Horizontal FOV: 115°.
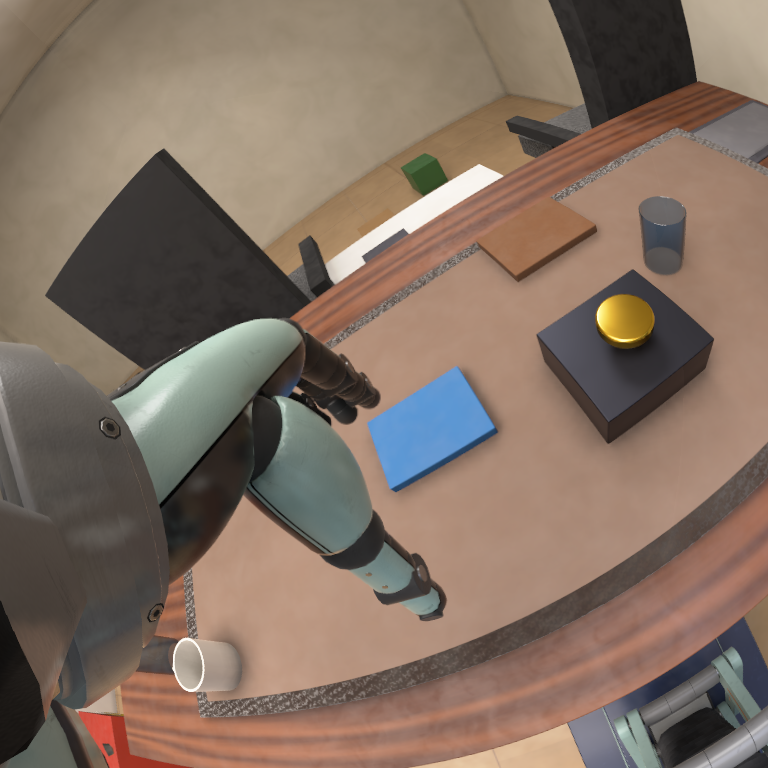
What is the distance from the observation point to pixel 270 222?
3310mm

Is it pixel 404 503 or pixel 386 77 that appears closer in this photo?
pixel 404 503

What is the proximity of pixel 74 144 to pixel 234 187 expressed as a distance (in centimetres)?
164.7

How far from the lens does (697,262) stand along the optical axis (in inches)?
16.52

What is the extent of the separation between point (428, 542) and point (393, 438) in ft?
0.509

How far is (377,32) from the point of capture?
7.473 ft

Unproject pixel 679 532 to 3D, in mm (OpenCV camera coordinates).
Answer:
(310, 156, 294)

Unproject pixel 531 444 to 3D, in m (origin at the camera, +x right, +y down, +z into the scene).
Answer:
(0.181, 0.074, 0.440)

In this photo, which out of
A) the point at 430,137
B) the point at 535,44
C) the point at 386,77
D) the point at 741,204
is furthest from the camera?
the point at 430,137

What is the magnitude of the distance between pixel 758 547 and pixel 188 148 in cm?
382.8

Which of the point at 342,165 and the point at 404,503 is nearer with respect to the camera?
the point at 404,503

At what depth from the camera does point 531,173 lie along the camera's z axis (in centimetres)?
74.7

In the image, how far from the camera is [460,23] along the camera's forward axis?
231.5 centimetres

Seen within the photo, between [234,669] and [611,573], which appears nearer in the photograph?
[611,573]

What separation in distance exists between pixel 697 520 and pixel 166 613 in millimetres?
918

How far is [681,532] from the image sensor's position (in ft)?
0.961

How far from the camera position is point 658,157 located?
0.556m

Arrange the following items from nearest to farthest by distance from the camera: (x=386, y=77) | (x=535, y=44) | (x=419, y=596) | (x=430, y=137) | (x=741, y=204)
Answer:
1. (x=419, y=596)
2. (x=741, y=204)
3. (x=535, y=44)
4. (x=386, y=77)
5. (x=430, y=137)

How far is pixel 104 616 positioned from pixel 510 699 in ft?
1.466

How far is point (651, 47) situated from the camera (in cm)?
58.7

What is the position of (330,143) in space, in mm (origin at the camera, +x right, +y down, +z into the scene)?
(-481, -2163, 2940)

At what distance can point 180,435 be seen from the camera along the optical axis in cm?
6.2

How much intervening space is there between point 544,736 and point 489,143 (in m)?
3.406
